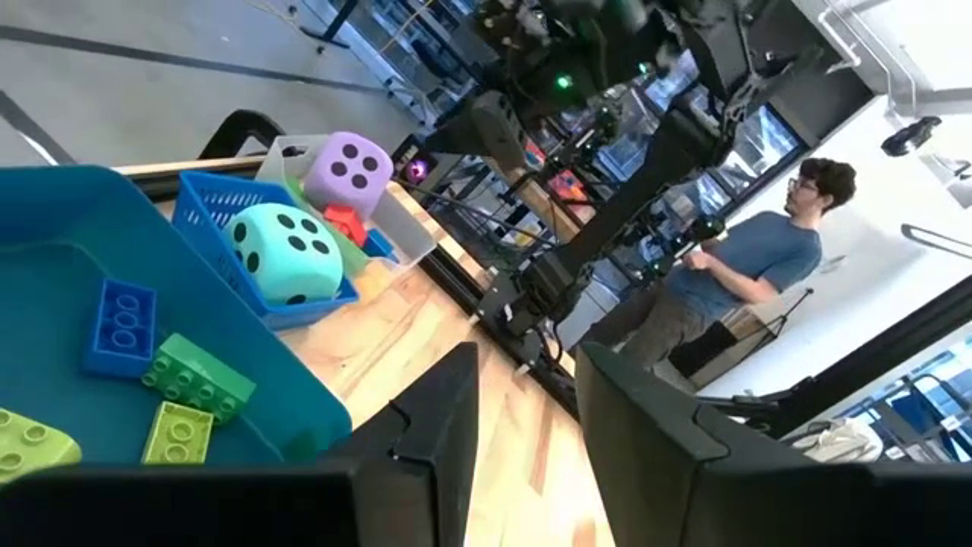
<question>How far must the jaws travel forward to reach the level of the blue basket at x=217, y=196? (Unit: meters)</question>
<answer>That'd be 0.345 meters.</answer>
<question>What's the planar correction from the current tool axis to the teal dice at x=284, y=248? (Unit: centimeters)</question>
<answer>You'd move 17.7 centimeters left and 5.7 centimeters down.</answer>
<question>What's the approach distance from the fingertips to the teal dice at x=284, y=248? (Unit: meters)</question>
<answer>That'd be 0.284 meters.</answer>
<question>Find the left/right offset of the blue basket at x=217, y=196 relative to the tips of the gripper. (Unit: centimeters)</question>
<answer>25.7 centimeters left.</answer>
